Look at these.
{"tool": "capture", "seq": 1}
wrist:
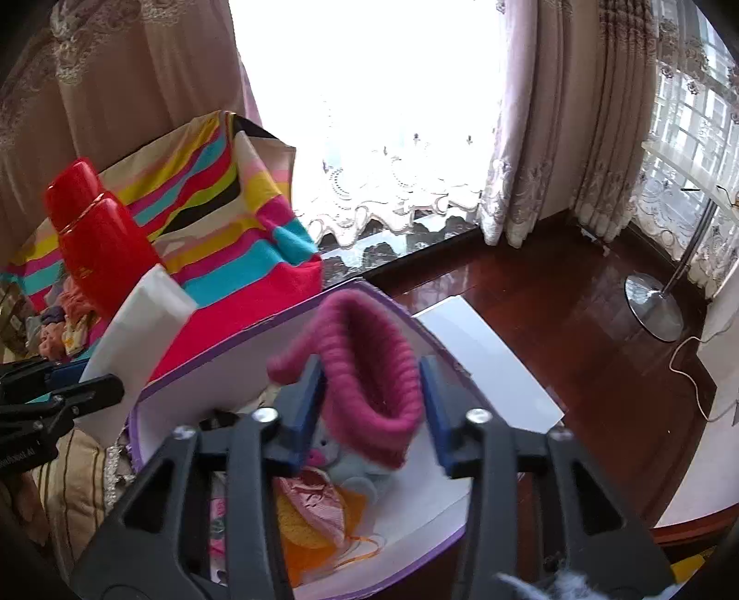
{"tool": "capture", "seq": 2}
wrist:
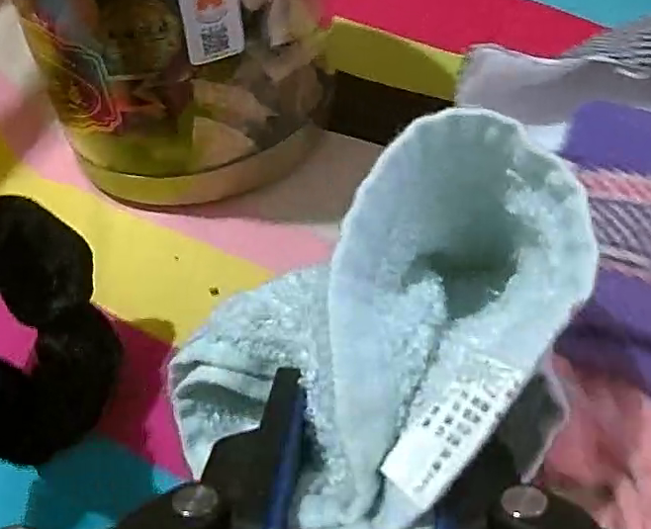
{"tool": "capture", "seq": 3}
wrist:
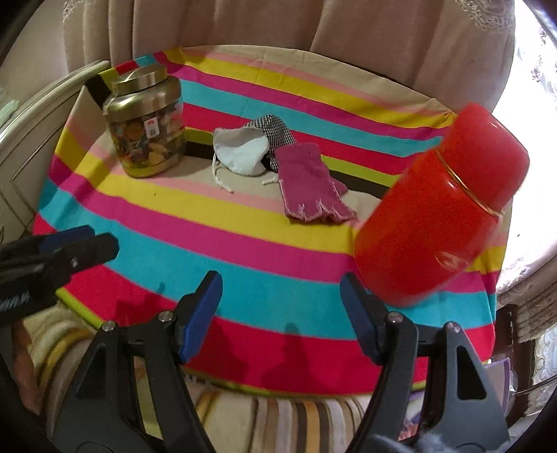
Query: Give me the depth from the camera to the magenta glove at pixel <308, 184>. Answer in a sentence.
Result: In camera coordinates, the magenta glove at pixel <308, 184> has a depth of 0.316 metres.
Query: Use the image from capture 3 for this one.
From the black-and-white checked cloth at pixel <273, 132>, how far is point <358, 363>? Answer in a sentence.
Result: Measured point to point, the black-and-white checked cloth at pixel <273, 132> and point <358, 363> are 0.339 metres apart.
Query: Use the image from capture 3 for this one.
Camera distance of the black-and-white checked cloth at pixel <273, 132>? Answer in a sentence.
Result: Relative to the camera, the black-and-white checked cloth at pixel <273, 132> sits at a depth of 0.323 metres.
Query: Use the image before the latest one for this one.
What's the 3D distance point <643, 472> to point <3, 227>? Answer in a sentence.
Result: Point <643, 472> and point <3, 227> are 0.190 metres apart.
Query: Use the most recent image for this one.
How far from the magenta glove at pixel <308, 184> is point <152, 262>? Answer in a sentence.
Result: distance from point <152, 262> to the magenta glove at pixel <308, 184> is roughly 0.241 metres
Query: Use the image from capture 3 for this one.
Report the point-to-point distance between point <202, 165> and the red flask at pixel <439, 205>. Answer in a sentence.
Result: The distance of point <202, 165> from the red flask at pixel <439, 205> is about 0.336 metres.
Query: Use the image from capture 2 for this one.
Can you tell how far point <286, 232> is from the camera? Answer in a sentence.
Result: Along the camera's viewing axis, point <286, 232> is 0.247 metres out.
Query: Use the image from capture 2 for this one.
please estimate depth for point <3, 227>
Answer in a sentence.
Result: The camera's distance to point <3, 227> comes out to 0.165 metres.
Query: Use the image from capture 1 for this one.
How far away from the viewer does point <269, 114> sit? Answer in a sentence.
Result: From the lens, point <269, 114> is about 0.596 metres away.
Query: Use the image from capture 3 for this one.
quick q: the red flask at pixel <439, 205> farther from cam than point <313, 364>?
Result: no
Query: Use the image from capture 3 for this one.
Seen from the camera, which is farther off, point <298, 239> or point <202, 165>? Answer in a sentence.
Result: Measured from the camera, the farther of point <298, 239> and point <202, 165> is point <202, 165>.
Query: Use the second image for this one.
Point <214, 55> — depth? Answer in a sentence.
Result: Point <214, 55> appears at a camera distance of 0.203 metres.
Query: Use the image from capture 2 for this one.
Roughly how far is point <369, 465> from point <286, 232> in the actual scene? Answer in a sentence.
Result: The estimated distance from point <286, 232> to point <369, 465> is 0.168 metres.
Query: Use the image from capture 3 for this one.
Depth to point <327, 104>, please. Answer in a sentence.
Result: Judging by eye, point <327, 104> is 0.458 metres from the camera.
